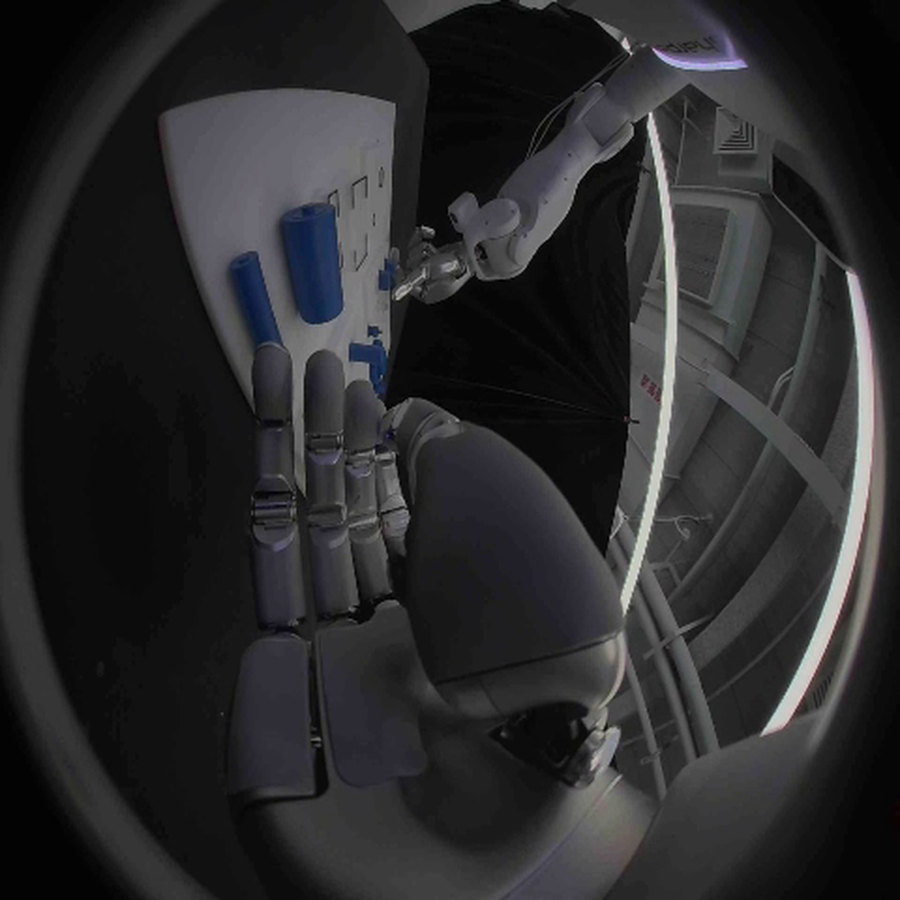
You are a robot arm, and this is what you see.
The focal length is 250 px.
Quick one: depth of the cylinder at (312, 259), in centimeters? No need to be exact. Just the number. 12
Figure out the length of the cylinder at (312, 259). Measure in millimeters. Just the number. 62
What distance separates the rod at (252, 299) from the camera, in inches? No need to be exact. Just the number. 3
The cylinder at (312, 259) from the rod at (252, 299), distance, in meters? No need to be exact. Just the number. 0.05
